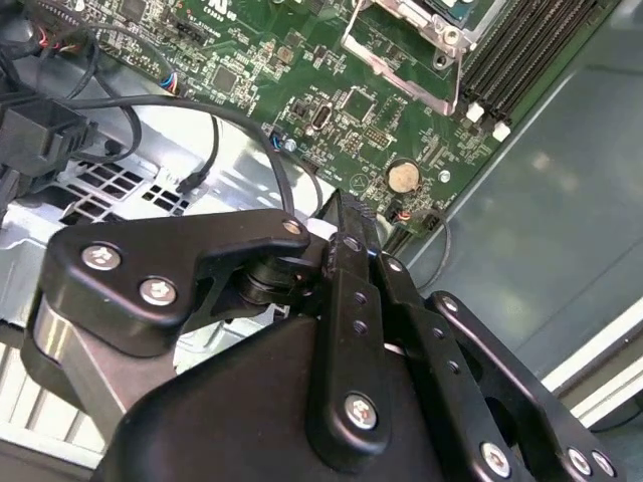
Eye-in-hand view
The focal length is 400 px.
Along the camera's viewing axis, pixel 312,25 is 22.0 centimetres out.
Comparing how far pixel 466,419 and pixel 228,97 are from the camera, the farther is pixel 228,97.
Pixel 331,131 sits 24.7 centimetres from the camera.
